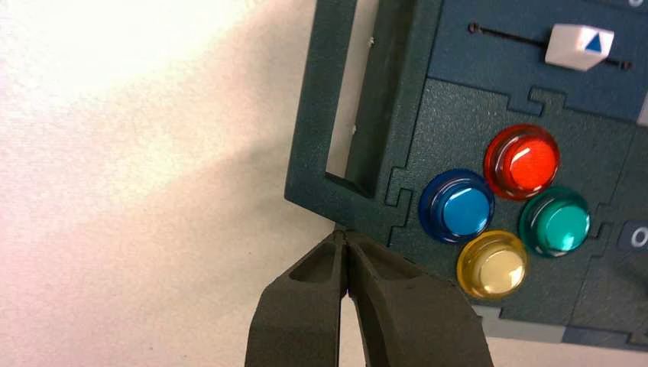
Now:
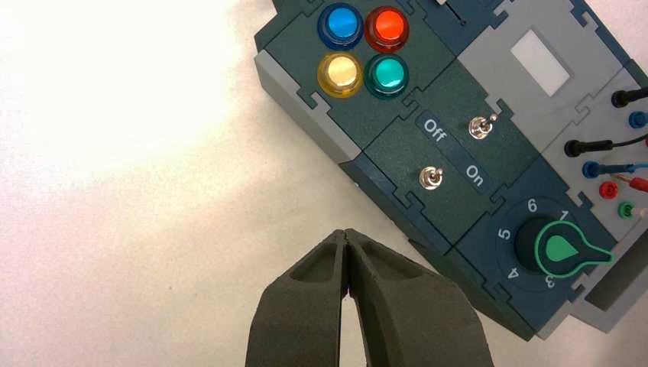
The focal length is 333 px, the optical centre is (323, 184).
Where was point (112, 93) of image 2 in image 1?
[37, 89]
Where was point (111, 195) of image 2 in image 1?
[53, 236]
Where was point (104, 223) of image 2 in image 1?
[47, 274]
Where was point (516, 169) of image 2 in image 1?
out of view
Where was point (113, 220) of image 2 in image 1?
[59, 270]
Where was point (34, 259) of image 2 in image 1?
out of view
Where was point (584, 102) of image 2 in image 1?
out of view
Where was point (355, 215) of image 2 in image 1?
hidden
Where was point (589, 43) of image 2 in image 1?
out of view
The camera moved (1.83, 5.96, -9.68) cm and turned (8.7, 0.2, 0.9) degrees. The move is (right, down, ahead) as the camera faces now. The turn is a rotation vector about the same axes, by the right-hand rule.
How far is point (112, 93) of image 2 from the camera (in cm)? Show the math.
Same point in image 1: (37, 89)
Lens distortion: small
With the camera's turn undone = (37, 89) rotated by (-8.7, -0.2, -0.9) degrees = (43, 146)
Disparity in x = 43 - 112 = -69 px
Pixels from centre = 43 - 323 = -280 px
Depth = (focal length * move right - pixels from centre * move ahead) / disparity = (333 * 1.83 - (-280) * (-9.68)) / (-69) = (609.39 - 2710.4) / (-69) = -2101.01 / (-69) = 30.4 cm
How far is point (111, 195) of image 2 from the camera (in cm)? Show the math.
Same point in image 1: (53, 236)
Lens distortion: small
With the camera's turn undone = (53, 236) rotated by (-8.7, -0.2, -0.9) degrees = (42, 294)
Disparity in y = 294 - 195 = 99 px
Pixels from centre = 294 - 184 = 110 px
Depth = (focal length * move down - pixels from centre * move ahead) / disparity = (333 * 5.96 - 110 * (-9.68)) / 99 = (1984.68 - (-1064.8)) / 99 = 3049.48 / 99 = 30.8 cm
